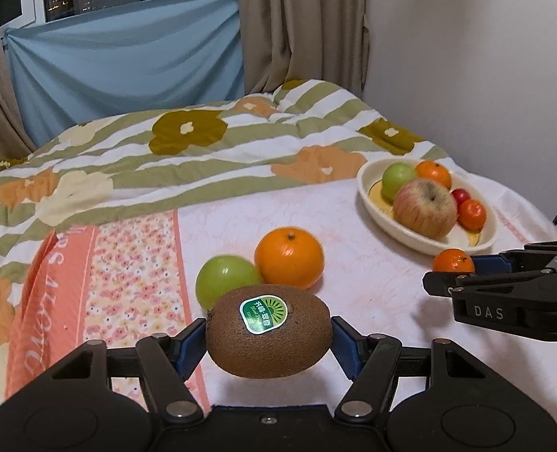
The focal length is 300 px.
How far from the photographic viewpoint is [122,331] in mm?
223

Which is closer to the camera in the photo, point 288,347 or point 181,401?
point 181,401

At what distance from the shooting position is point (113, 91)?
116.3 cm

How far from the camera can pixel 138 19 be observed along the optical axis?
1011 mm

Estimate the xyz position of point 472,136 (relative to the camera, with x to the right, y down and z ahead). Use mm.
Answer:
(738, -360, 920)

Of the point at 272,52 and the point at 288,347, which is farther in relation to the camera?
the point at 272,52

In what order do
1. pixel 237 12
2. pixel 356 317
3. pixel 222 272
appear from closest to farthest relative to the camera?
pixel 222 272 → pixel 356 317 → pixel 237 12

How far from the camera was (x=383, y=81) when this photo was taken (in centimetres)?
127.4

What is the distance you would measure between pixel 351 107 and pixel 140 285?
3.448ft

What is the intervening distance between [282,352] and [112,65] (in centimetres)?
149.4

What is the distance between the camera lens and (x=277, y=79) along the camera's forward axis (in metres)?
1.21

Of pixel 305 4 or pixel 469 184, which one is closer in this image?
pixel 469 184

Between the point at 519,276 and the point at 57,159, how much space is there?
1243mm

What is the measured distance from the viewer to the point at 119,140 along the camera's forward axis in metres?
0.89

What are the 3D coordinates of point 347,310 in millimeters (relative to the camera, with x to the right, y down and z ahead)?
(61, 73, 249)

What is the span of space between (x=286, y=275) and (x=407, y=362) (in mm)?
156

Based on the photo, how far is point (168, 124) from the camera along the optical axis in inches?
36.03

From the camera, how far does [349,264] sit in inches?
11.43

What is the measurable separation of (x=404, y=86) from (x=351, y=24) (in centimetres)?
42.2

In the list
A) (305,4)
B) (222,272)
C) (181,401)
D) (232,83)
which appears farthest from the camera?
(232,83)

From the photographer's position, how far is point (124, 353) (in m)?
0.08

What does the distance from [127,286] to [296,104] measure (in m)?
1.07

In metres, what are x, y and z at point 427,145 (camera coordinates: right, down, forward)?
(0.473, -0.265, 0.840)
